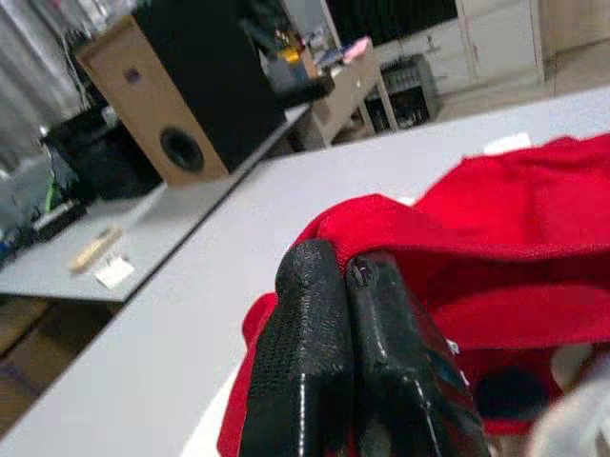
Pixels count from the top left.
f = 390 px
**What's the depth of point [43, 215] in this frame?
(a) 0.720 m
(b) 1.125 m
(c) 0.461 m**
(b)

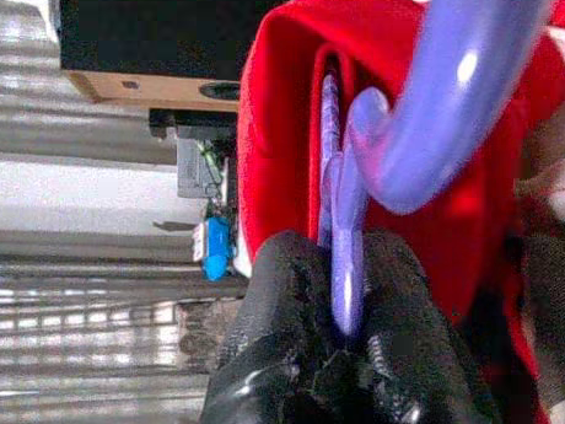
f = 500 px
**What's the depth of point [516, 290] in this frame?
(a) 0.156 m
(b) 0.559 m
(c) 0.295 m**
(a)

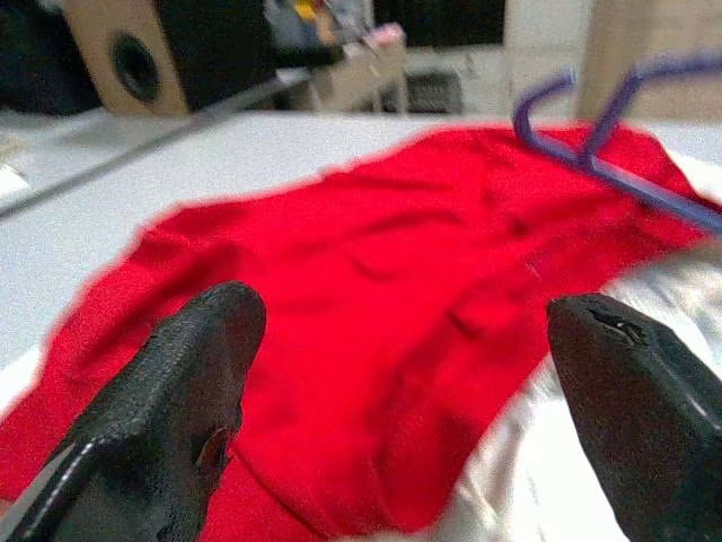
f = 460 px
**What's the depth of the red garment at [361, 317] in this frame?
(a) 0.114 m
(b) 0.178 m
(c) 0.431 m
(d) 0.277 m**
(b)

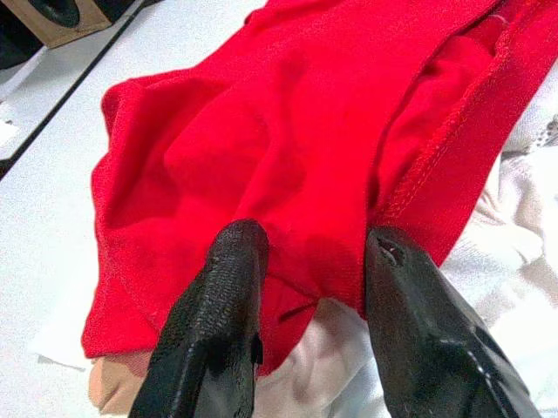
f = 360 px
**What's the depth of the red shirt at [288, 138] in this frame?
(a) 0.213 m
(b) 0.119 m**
(b)

